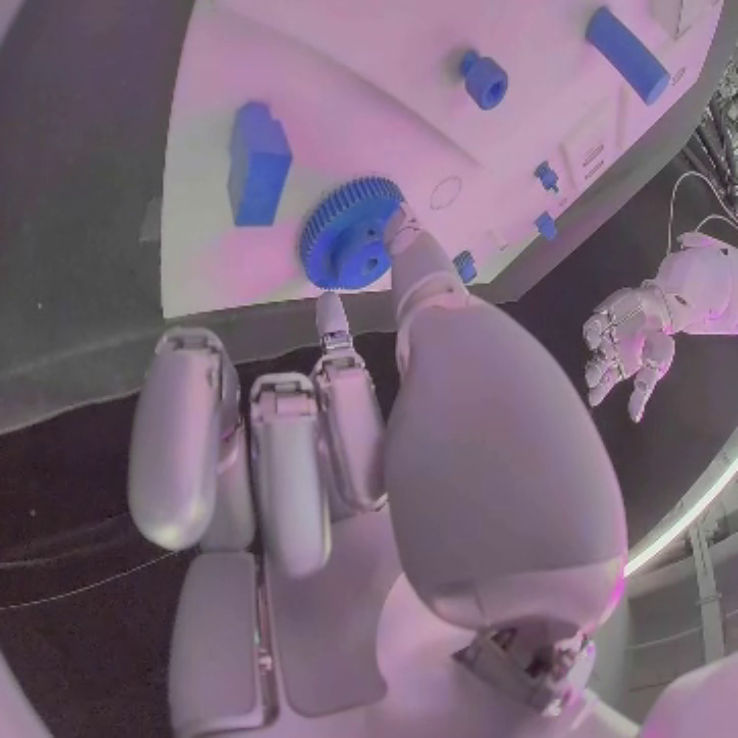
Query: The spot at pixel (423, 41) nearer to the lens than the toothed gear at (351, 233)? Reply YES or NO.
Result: YES.
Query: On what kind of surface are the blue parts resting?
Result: A pale, pinkish-white tabletop
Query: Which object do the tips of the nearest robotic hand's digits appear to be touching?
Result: The large blue toothed gear
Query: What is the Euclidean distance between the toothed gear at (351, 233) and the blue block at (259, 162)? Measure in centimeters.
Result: It's about 6.2cm.
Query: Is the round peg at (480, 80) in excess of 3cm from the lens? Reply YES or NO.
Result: YES.
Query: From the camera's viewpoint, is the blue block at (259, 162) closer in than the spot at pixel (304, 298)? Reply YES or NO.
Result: YES.
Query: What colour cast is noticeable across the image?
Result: A pink or purple tint
